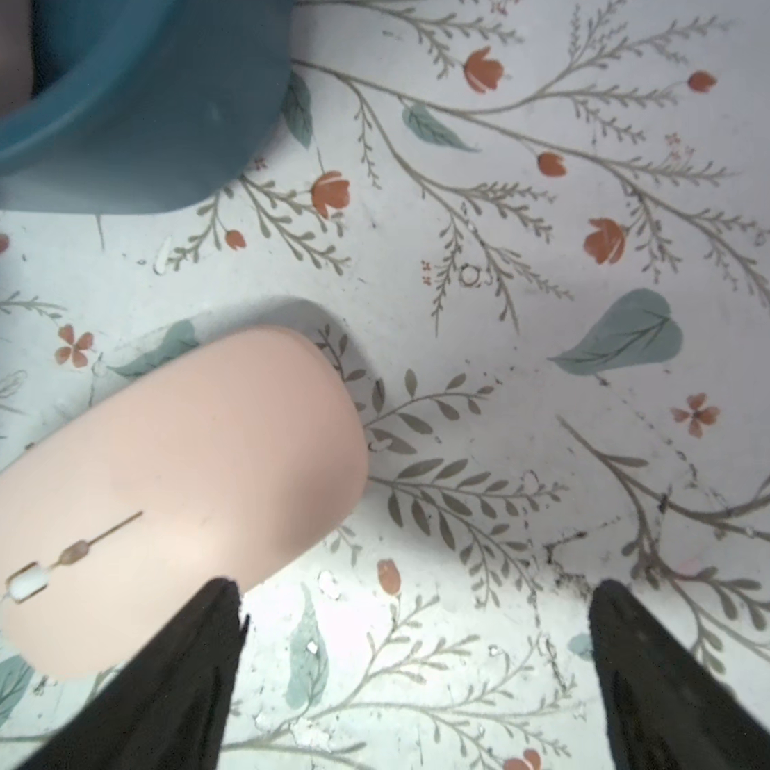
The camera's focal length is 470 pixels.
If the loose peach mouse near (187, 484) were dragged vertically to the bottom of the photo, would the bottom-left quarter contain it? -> yes
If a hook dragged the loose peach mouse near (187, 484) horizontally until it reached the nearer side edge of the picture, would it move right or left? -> left
